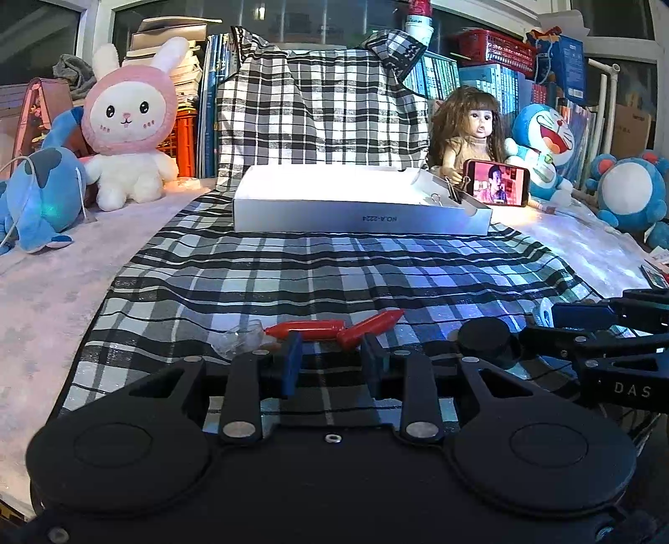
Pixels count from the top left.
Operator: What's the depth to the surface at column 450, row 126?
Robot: It's roughly 21.3 inches from the lens.
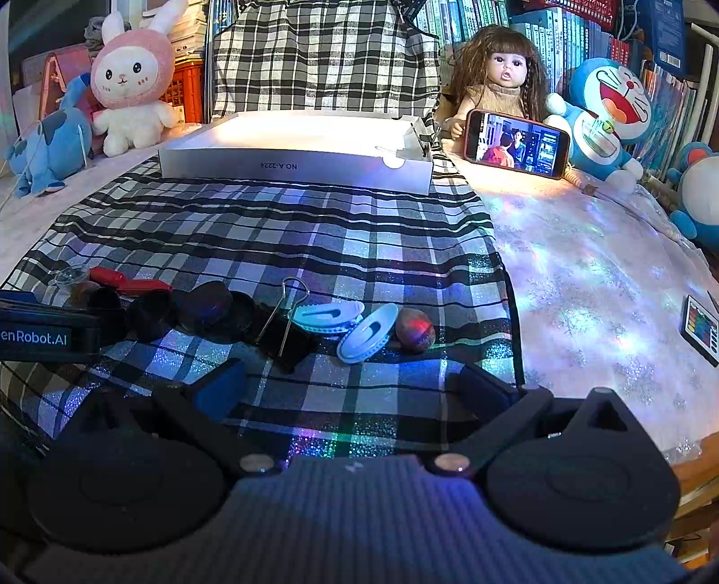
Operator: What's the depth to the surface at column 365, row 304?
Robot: It's roughly 7.7 inches from the lens.
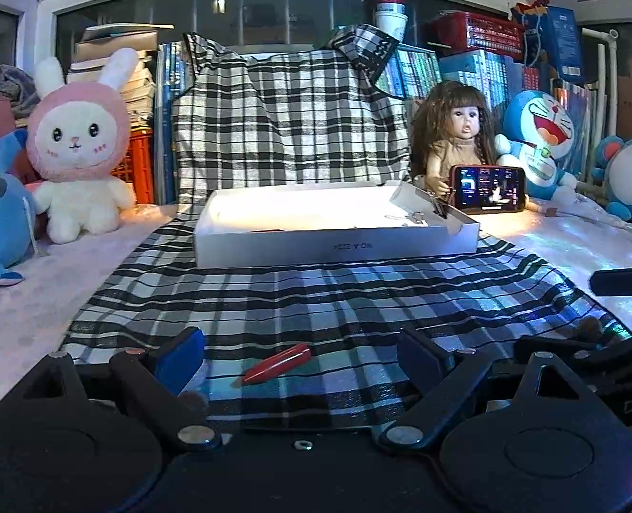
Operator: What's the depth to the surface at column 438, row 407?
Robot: It's roughly 2.7 inches from the lens.
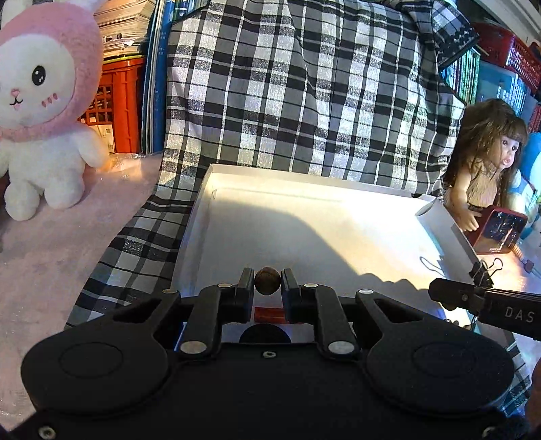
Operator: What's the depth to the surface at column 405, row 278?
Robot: It's roughly 8.7 inches from the lens.
